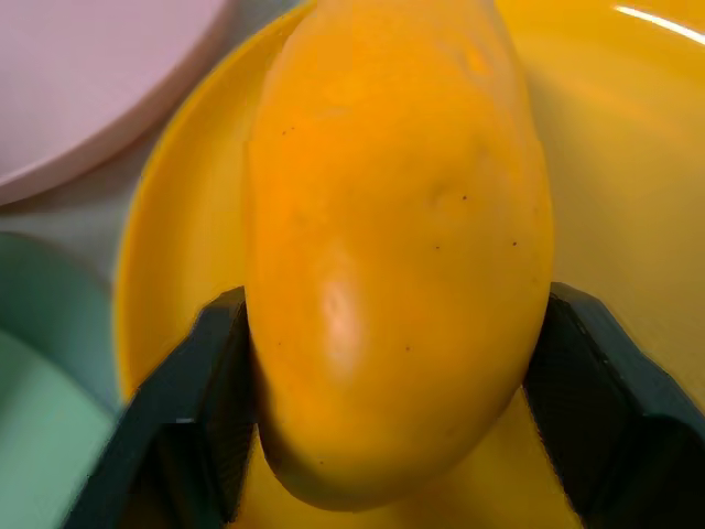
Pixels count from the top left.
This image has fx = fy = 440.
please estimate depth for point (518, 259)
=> 2.6 inches
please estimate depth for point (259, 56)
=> 5.5 inches
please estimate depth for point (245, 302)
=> 3.1 inches
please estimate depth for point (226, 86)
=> 5.4 inches
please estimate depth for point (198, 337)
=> 2.8 inches
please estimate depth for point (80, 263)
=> 5.3 inches
